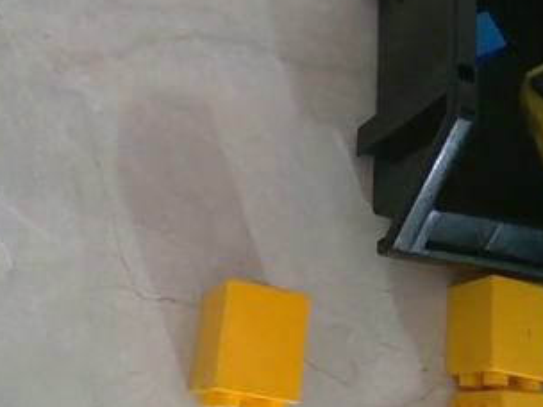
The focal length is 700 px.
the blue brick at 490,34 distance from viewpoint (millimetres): 327
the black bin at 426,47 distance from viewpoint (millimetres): 287
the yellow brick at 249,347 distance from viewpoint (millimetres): 244
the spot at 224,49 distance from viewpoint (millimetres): 311
